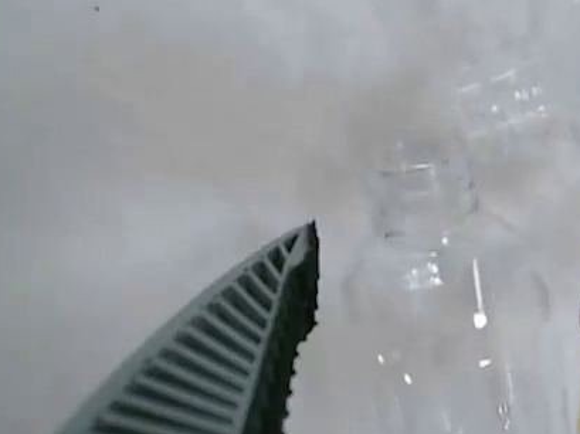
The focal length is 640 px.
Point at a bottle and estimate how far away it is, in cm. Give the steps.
Position in the image: (445, 294)
Endpoints: (354, 336), (546, 301)
Apparent size = √((546 - 354)² + (336 - 301)²) = 195 px
Physical size ≈ 4.5 cm
Depth = focal length · physical size / apparent size = 640 · 4.5 / 195 = 14.8 cm
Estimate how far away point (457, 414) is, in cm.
15.1
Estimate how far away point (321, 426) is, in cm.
16.3
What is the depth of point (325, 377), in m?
0.158
